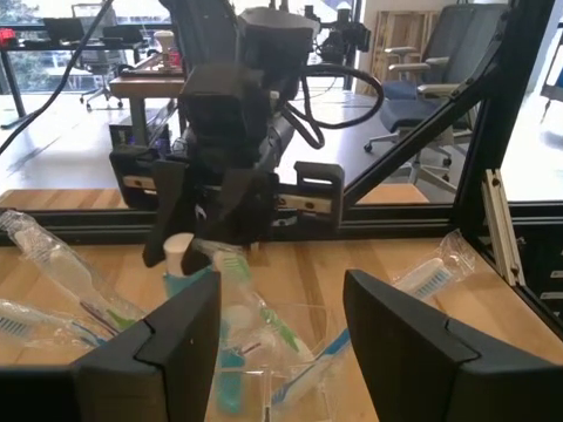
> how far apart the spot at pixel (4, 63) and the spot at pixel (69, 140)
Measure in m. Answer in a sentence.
It comes to 1.23 metres.
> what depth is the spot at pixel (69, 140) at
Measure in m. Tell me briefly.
Estimated at 3.37 metres.
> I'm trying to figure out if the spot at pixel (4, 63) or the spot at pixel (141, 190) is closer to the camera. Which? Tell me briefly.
Looks like the spot at pixel (141, 190).
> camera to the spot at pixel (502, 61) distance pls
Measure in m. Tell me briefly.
About 0.46 metres.
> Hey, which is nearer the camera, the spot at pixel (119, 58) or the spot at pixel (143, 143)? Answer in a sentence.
The nearer one is the spot at pixel (143, 143).
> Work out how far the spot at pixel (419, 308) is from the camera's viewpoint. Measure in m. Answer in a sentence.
It's about 0.08 metres away.
